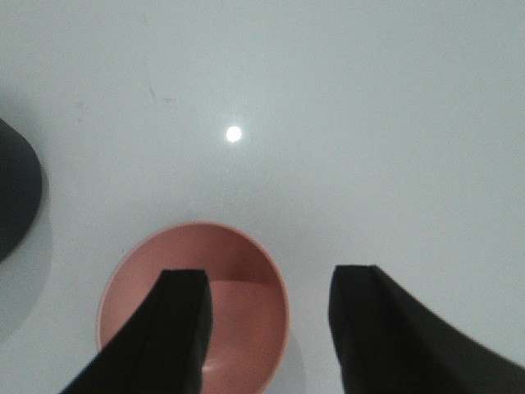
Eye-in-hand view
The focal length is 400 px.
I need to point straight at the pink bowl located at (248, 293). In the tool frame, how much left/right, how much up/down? left by 0.013m, then down by 0.115m
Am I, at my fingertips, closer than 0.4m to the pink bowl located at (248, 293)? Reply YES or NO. YES
